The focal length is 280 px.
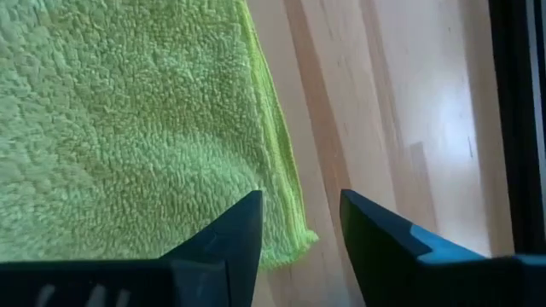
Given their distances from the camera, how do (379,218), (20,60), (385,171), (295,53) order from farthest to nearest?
(385,171) > (295,53) > (20,60) > (379,218)

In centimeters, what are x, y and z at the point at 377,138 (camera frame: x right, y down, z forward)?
(5.8, -1.0, 16.1)

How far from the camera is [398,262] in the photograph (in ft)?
0.210

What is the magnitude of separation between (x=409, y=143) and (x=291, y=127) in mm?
78

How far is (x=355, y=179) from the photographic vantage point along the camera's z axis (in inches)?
6.24

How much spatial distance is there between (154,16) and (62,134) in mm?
63

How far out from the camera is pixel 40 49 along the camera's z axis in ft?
0.353

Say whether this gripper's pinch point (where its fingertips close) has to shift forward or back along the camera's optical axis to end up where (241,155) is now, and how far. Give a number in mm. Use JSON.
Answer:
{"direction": "forward", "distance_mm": 27}

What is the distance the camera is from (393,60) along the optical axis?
160 millimetres

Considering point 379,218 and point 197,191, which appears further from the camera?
point 197,191

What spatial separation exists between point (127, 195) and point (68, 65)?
5.8 cm

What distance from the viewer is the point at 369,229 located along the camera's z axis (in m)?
0.078

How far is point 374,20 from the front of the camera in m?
0.154

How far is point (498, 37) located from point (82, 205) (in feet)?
0.862

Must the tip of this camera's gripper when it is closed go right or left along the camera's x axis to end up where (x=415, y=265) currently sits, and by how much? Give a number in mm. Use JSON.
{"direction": "right", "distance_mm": 18}

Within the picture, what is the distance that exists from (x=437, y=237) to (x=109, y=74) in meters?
0.132

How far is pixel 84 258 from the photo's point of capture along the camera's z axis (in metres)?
0.118

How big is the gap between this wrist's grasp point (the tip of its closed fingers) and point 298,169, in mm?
40

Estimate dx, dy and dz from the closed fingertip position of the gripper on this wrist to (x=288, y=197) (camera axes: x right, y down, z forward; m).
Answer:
(-0.005, 0.004, 0.036)

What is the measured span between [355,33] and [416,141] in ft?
0.248

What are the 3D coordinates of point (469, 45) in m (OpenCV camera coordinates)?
(0.125, -0.071, 0.178)

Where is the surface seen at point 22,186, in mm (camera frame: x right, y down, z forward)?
(-102, 13, 109)

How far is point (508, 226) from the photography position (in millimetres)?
204

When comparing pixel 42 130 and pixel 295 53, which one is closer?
pixel 42 130

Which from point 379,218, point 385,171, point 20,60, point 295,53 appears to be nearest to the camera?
point 379,218

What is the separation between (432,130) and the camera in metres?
0.174

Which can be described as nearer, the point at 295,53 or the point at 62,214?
the point at 62,214
